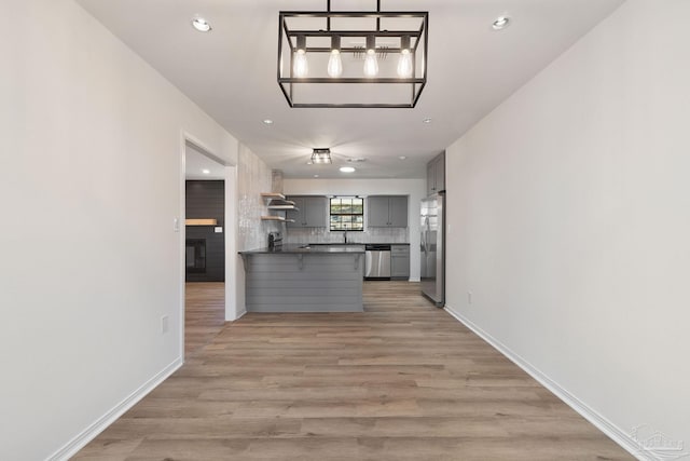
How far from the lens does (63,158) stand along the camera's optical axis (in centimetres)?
173

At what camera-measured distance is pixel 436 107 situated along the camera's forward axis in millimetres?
3248

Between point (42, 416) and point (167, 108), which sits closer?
point (42, 416)

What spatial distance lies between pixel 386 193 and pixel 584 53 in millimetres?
5835

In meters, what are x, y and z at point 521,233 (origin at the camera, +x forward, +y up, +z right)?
(2.84, -0.03, 1.61)

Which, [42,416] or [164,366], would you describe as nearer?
[42,416]

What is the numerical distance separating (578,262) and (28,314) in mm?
3243

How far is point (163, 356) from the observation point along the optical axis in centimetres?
264

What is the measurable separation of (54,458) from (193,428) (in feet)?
2.19

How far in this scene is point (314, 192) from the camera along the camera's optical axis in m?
7.89

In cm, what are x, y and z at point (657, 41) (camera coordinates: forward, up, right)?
(163, 99, 163)

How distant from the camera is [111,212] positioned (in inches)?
81.5

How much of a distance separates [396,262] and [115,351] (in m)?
6.45

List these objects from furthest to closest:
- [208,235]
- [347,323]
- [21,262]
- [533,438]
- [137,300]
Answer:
1. [208,235]
2. [347,323]
3. [137,300]
4. [533,438]
5. [21,262]

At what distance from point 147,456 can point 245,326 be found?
235 cm

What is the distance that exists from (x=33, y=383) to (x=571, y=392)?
10.7 feet

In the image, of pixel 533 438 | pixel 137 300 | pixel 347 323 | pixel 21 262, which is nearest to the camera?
pixel 21 262

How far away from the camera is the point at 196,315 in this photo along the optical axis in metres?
4.61

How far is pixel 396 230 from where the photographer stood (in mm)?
8289

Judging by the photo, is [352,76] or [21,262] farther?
[352,76]

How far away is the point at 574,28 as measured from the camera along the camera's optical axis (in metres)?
2.00

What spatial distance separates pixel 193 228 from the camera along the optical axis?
7.90 metres

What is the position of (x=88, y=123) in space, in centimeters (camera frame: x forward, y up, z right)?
(190, 65, -156)
